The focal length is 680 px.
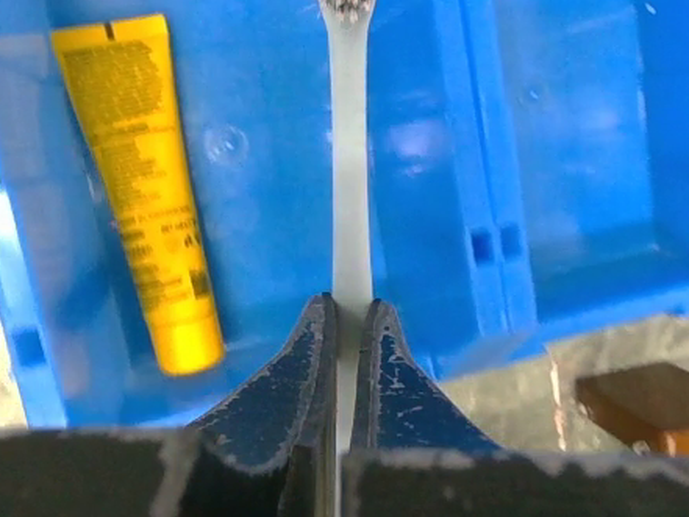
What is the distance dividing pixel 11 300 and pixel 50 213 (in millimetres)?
41

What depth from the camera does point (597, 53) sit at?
0.34 meters

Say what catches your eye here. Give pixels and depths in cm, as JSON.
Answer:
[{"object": "yellow tube", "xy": [141, 186], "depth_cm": 27.9}, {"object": "white toothbrush", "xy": [352, 138], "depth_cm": 12.7}, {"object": "blue bin", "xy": [602, 138], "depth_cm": 34.5}]

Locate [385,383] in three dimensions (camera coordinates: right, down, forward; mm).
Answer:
(6, 17, 95)

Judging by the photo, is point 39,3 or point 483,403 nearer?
point 39,3

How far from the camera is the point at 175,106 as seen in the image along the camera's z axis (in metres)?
0.29

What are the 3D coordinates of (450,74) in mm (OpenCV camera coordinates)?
(34, -59, 214)

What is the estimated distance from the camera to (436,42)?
21.5cm

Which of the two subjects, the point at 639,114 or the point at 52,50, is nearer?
the point at 52,50

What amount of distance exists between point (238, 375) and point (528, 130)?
0.610 feet

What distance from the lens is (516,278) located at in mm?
226

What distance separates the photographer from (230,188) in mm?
310

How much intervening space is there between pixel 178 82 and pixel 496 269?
0.17 metres

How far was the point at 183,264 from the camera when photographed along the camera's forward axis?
0.28 meters

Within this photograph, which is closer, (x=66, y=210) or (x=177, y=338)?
(x=66, y=210)

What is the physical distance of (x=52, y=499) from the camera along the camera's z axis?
33mm

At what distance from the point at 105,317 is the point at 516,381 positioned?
8.23 inches

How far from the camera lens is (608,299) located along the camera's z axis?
0.31m
